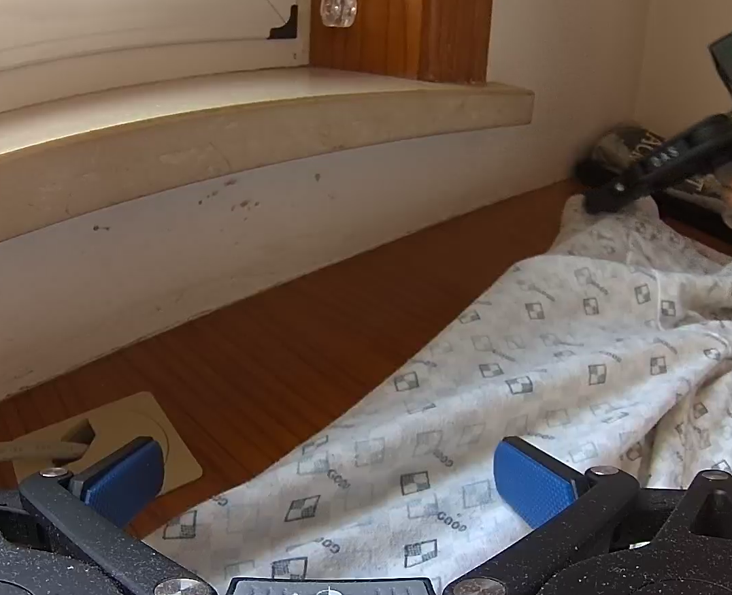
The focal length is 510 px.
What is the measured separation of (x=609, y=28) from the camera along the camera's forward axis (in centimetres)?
56.6

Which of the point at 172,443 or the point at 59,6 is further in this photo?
the point at 59,6

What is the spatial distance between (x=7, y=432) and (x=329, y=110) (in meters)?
0.202

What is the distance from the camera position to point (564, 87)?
504 mm

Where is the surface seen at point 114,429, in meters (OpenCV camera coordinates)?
(-0.100, 0.052, 0.183)

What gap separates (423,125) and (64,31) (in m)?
0.216

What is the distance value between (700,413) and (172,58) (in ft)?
1.166

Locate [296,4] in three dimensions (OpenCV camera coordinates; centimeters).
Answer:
(-4.8, -21.8, 33.4)

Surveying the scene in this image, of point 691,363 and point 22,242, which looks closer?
point 22,242

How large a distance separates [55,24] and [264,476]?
0.265m

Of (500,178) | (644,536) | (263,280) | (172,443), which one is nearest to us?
(644,536)

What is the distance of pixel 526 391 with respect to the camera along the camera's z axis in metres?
0.190

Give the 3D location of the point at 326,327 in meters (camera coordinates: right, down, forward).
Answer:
(-0.020, 0.016, 0.263)

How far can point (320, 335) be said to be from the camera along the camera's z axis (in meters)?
0.256

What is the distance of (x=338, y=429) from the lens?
0.174m

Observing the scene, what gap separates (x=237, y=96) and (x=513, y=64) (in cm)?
29.8

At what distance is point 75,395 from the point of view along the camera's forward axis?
0.196m

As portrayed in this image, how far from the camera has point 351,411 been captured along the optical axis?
191 mm

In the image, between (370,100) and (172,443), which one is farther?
(370,100)

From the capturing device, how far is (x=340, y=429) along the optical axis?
0.576 ft

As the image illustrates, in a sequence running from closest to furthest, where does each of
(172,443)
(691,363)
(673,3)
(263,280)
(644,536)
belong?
(644,536) < (172,443) < (691,363) < (263,280) < (673,3)

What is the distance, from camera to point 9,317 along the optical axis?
177 millimetres

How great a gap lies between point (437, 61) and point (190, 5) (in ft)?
0.540
